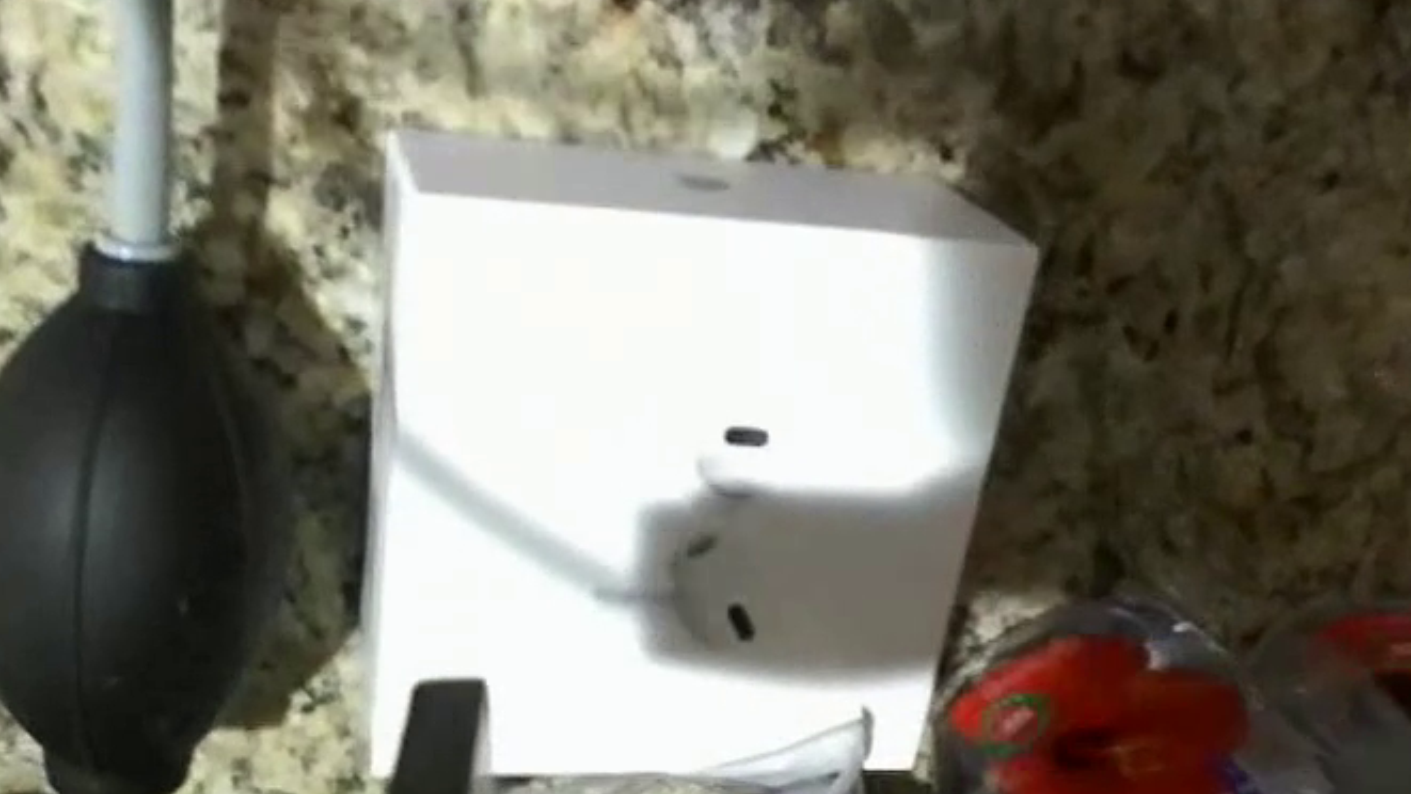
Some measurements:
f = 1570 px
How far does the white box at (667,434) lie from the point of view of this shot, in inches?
9.8 inches
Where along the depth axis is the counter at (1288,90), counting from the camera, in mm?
298 millimetres
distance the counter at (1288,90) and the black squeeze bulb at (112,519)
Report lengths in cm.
22.9 centimetres
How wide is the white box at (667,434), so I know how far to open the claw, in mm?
103 millimetres
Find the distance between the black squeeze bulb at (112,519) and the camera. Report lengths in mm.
238 millimetres
